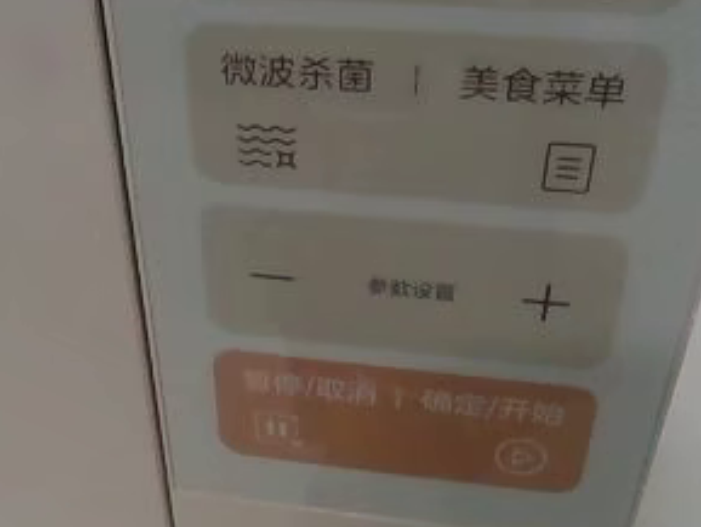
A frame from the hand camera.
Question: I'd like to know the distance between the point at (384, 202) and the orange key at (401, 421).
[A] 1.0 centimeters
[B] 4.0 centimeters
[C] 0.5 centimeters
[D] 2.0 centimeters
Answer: B

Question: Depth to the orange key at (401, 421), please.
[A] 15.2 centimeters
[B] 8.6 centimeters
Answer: A

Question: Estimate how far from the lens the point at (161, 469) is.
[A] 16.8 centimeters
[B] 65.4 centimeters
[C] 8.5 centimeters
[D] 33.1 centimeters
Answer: A

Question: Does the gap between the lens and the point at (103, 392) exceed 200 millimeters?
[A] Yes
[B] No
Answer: B

